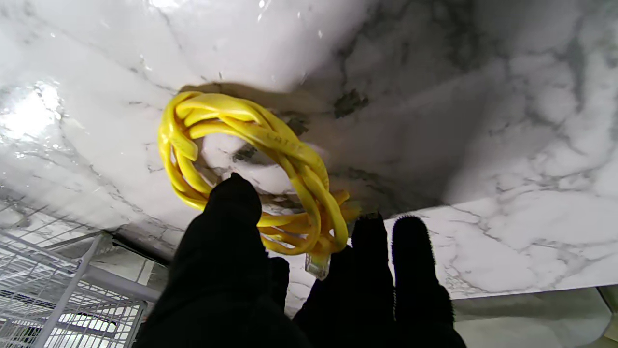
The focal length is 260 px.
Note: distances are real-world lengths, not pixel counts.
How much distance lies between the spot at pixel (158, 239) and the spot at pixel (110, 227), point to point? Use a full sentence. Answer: In the real scene, the spot at pixel (158, 239) and the spot at pixel (110, 227) are separated by 33 mm, point to point.
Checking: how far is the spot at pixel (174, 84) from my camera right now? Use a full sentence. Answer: In camera coordinates, the spot at pixel (174, 84) has a depth of 98 mm.
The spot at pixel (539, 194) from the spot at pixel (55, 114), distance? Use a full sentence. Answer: Between the spot at pixel (539, 194) and the spot at pixel (55, 114), the distance is 236 mm.
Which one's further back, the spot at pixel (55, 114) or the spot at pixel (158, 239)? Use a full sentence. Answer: Seen from the camera, of the spot at pixel (55, 114) and the spot at pixel (158, 239) the further one is the spot at pixel (158, 239).
